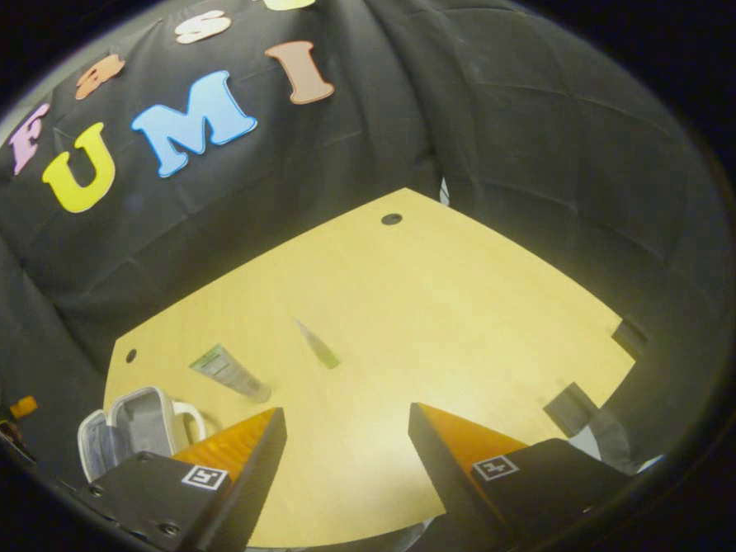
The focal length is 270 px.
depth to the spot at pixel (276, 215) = 33.7 inches
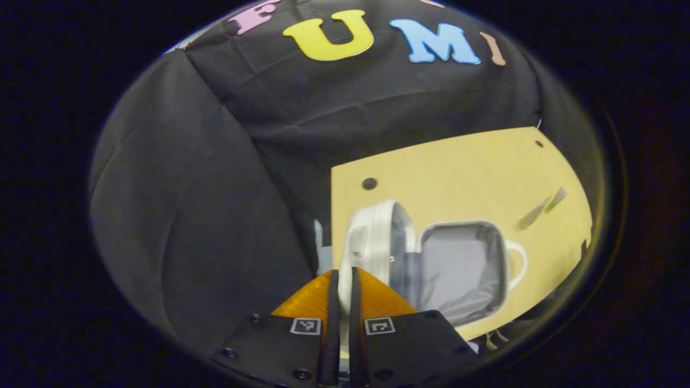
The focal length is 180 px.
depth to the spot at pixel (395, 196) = 21.3 inches
